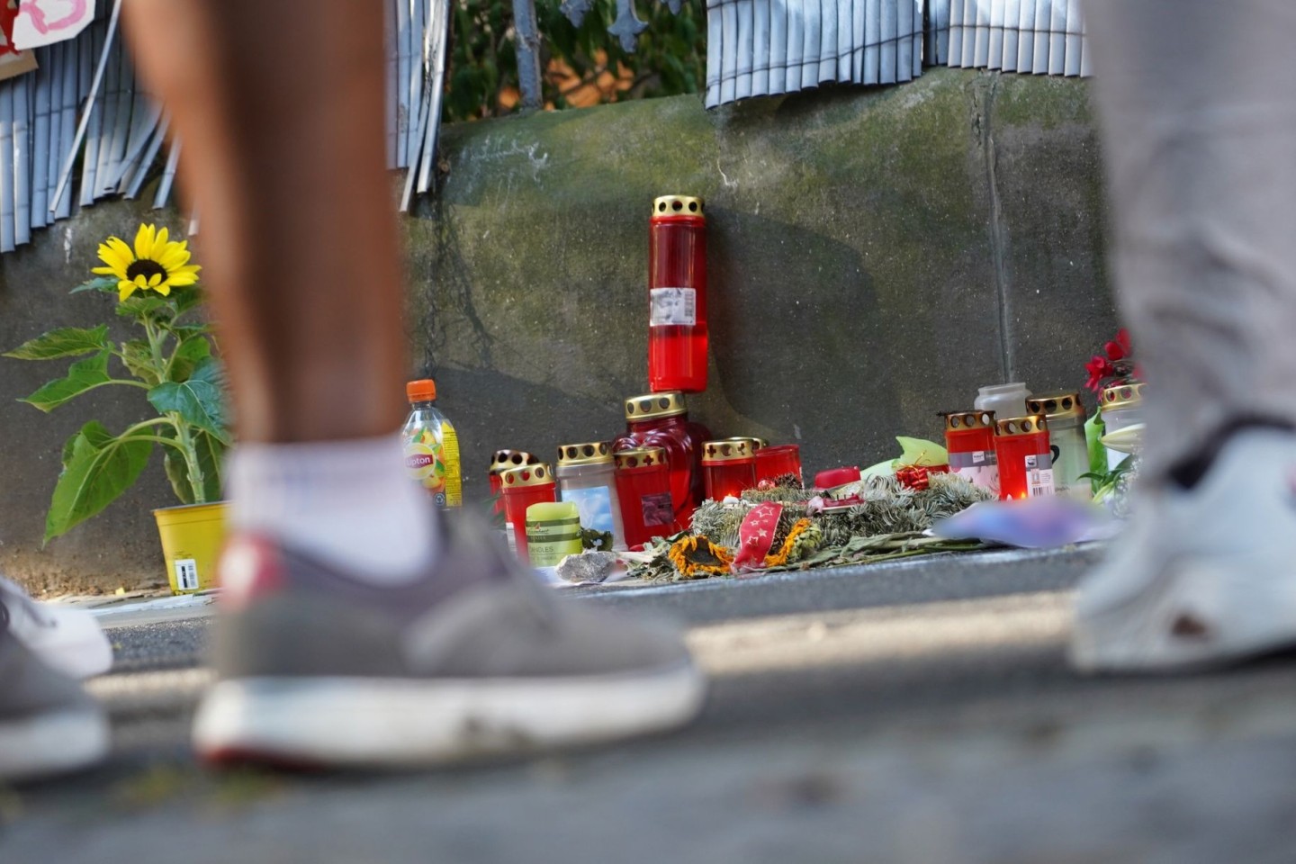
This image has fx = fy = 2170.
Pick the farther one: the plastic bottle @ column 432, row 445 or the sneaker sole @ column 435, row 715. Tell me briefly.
Farther: the plastic bottle
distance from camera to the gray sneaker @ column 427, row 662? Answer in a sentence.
It's roughly 1.28 metres from the lens.
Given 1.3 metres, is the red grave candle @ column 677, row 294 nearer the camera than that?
No.
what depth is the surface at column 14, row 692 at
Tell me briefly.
1.33 metres or so.
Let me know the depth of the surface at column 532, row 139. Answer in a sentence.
I'd estimate 2.99 metres.
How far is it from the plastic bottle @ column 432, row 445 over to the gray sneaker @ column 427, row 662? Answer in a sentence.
It's about 1.43 metres.
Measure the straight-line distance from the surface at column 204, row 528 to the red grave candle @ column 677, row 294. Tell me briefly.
Looks like 0.67 metres.
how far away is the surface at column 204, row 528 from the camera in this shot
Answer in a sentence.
It's about 2.72 metres away.
